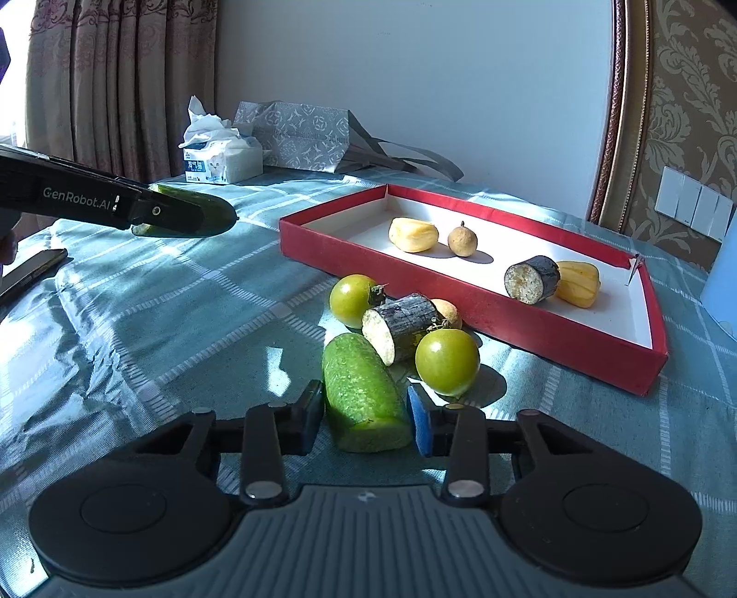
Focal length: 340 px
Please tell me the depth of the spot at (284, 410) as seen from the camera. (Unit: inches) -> It's roughly 4 inches from the lens.
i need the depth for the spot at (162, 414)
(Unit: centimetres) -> Approximately 15 centimetres.
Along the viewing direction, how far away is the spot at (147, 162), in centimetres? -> The spot at (147, 162) sits about 89 centimetres away.
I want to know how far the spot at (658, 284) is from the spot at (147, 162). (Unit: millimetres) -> The distance is about 1289 millimetres.
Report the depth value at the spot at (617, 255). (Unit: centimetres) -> Estimated at 29 centimetres.
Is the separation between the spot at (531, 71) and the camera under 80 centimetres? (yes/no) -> yes
